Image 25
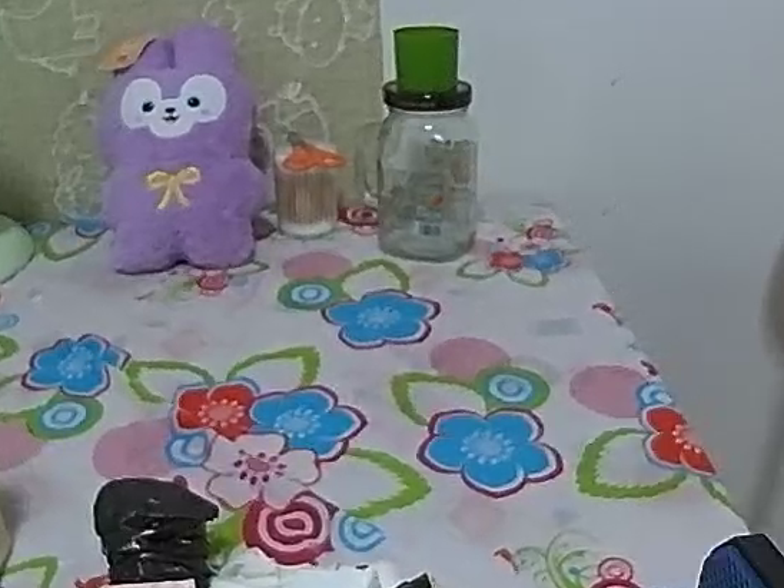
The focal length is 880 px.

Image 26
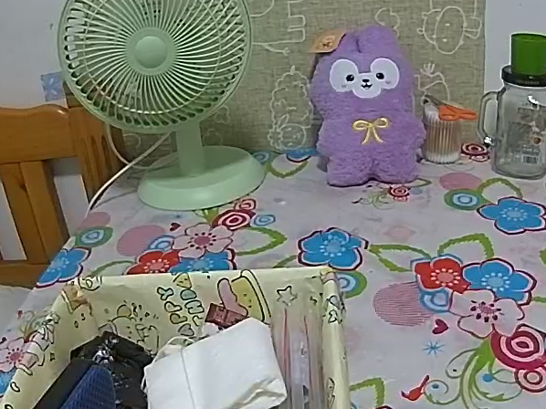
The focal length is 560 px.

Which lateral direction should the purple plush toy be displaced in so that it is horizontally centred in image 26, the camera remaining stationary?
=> Left.
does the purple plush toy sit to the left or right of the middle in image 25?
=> Left.
